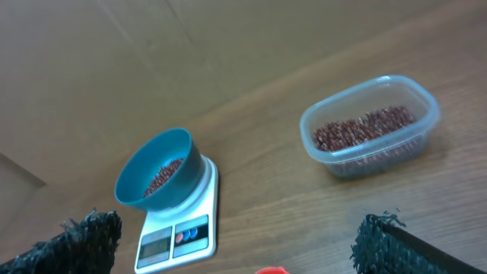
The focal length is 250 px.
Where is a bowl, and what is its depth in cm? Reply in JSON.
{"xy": [171, 145], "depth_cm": 51.5}
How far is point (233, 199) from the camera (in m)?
0.43
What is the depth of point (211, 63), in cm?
63.9
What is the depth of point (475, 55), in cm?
39.6
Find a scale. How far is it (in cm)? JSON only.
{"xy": [178, 235], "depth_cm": 40.6}
